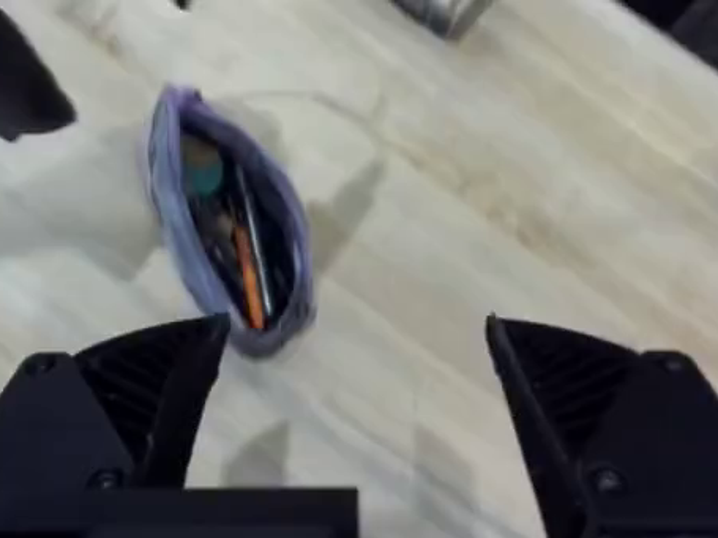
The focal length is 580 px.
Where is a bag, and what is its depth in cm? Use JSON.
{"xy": [188, 120], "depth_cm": 44.3}
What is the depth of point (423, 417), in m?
0.485
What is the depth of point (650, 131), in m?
0.602
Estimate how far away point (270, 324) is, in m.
0.452
